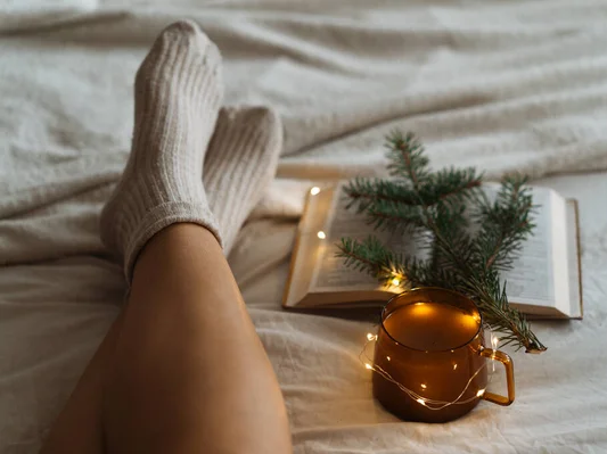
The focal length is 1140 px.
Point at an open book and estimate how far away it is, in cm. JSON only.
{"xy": [351, 287], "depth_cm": 102.0}
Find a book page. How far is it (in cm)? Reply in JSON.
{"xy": [534, 259], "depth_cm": 103.1}
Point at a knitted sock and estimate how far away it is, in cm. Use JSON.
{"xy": [166, 142], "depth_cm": 112.1}
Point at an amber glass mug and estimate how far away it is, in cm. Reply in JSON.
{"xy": [434, 357], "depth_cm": 87.2}
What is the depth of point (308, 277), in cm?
104.7
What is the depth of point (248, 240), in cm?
111.6
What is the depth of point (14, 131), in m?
1.190
